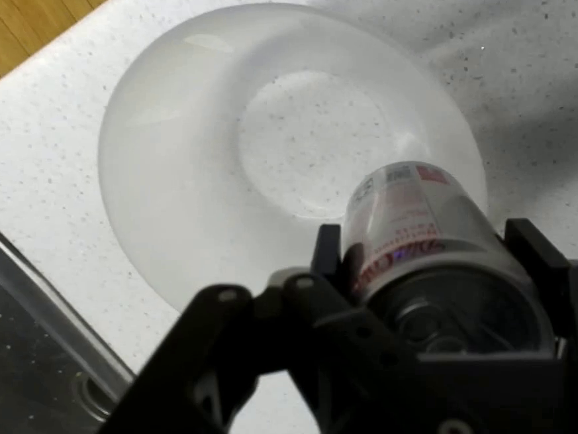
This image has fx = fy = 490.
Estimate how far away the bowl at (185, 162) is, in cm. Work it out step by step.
Real size ≈ 19.5 cm
Edge pixels: (102, 198), (435, 79)
Apparent size = √((435 − 102)² + (198 − 79)²) = 354 px
Depth = focal length × real size / apparent size = 490 × 19.5 / 354 = 27.0 cm
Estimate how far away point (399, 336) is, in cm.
11.9
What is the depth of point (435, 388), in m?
0.079
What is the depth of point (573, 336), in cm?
9.9
